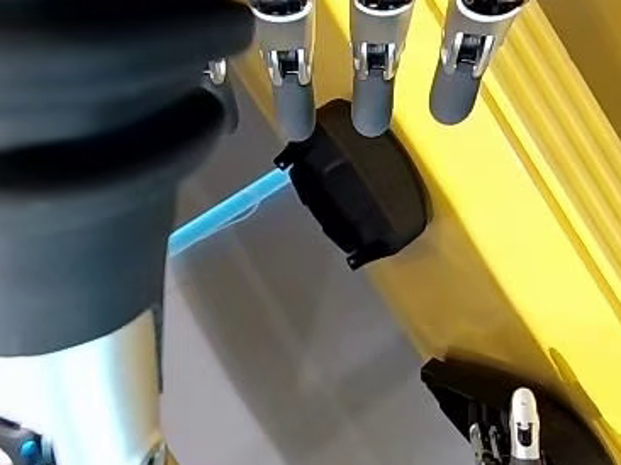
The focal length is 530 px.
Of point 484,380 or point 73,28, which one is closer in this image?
point 73,28

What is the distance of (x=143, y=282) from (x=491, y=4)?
0.102m

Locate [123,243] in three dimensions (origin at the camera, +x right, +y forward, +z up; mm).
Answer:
(-22, 63, -1)

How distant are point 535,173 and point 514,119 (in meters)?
0.031

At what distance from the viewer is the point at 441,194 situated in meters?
0.370

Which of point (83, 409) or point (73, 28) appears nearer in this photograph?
point (73, 28)

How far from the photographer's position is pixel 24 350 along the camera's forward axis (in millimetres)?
66

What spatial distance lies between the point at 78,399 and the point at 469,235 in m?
0.334

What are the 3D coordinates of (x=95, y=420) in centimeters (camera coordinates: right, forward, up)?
(-2.9, 7.5, -2.5)

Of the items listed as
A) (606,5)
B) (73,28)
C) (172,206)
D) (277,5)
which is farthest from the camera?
(606,5)

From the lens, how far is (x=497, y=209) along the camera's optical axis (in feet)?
1.048

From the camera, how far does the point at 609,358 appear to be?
31.1 centimetres

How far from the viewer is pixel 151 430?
0.082m

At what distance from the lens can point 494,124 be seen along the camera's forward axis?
27.3 cm

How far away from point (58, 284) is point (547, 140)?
0.249m

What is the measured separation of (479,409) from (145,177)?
47.2 cm

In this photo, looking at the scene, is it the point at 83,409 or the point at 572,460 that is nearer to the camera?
the point at 83,409

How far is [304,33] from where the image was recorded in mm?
142

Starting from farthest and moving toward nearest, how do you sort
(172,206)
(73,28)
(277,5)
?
(277,5) > (172,206) > (73,28)

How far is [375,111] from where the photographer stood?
7.06 inches

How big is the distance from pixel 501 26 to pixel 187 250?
2.955ft

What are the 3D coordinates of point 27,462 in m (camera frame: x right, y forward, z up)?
(-0.039, 0.076, -0.031)

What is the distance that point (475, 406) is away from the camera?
18.77 inches
